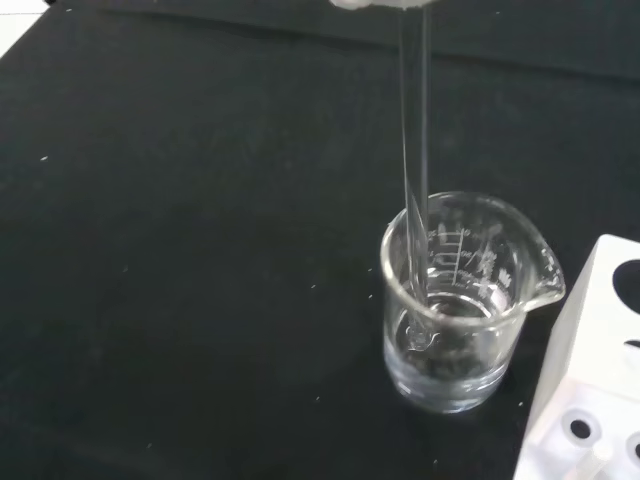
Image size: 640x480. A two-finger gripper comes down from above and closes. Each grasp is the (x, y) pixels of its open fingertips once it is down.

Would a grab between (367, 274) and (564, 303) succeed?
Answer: Yes

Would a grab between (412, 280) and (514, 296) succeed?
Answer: No

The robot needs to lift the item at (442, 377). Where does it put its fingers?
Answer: [[369, 267], [564, 314]]

